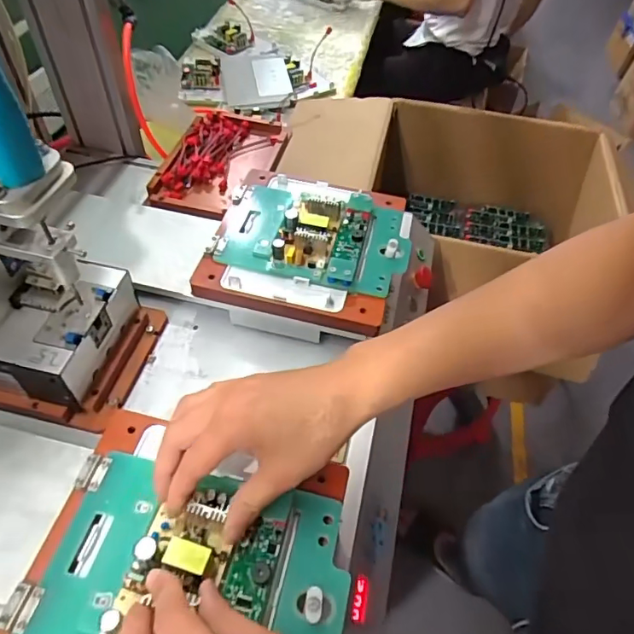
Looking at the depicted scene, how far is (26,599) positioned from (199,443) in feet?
0.501

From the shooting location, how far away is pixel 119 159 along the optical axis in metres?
0.726

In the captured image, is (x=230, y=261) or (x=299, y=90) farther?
(x=299, y=90)

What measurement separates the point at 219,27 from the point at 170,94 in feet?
1.552

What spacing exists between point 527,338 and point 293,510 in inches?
8.40

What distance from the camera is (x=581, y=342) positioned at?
36.8 cm

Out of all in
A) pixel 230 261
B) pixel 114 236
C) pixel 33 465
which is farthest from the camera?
pixel 114 236

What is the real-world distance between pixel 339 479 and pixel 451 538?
990 mm

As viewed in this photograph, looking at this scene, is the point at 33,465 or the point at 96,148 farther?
the point at 96,148

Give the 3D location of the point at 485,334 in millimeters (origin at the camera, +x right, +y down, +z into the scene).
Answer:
(118, 11, 353)

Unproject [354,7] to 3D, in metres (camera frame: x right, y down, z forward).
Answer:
(0.105, -0.876, 1.366)

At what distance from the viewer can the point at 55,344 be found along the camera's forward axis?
0.448 metres

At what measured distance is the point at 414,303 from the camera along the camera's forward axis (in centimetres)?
62.9

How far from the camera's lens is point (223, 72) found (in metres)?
1.092

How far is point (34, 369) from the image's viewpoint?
1.417 ft

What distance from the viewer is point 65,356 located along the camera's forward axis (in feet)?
1.440

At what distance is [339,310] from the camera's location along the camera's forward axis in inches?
19.86

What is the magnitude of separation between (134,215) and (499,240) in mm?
755

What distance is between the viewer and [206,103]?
1.064 meters

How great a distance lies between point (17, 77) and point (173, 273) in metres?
0.332

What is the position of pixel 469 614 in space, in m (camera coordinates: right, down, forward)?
(0.351, 0.679, 1.198)

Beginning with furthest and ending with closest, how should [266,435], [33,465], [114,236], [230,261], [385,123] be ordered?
[385,123]
[114,236]
[230,261]
[33,465]
[266,435]

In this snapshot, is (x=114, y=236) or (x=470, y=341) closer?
(x=470, y=341)
